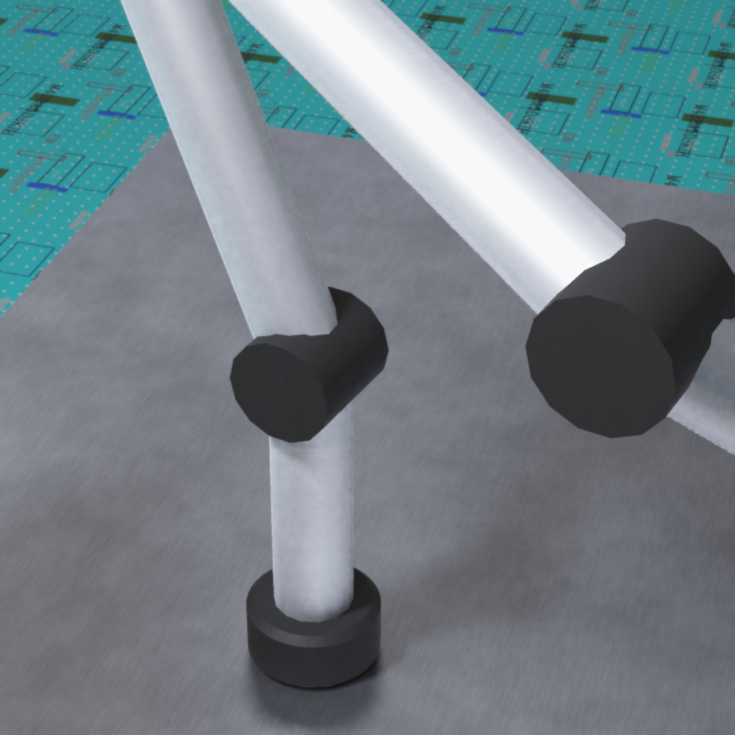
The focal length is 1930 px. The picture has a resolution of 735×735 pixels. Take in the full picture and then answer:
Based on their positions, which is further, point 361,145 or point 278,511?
point 361,145

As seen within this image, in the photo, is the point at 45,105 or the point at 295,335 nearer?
the point at 295,335

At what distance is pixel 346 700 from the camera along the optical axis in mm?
986

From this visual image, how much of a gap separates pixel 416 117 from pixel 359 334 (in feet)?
0.779

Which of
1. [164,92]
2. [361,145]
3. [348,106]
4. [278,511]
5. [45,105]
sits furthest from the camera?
[45,105]

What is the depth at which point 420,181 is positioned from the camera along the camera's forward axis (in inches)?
27.11

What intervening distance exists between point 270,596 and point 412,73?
385 mm

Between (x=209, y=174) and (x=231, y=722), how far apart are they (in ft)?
0.941

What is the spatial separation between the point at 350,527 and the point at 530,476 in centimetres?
20.6

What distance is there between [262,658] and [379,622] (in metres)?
0.064

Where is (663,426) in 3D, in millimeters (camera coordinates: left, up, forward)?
(-183, -37, 1189)

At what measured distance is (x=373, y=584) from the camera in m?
1.012

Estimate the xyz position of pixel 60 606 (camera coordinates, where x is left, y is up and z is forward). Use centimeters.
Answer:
(16.7, -13.0, 104.6)

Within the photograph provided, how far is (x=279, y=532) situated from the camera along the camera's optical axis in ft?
3.155

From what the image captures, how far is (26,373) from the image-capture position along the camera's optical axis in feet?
4.052

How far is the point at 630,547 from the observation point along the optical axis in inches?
42.94

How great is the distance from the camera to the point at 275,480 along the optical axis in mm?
947

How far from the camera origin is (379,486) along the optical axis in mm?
1136

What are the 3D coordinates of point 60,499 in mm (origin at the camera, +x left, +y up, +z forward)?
(179, -77, 1125)

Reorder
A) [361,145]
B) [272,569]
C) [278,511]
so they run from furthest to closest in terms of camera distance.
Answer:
1. [361,145]
2. [272,569]
3. [278,511]

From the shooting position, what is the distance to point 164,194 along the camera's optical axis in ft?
4.707

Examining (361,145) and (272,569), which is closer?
(272,569)

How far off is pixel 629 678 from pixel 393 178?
1.842ft
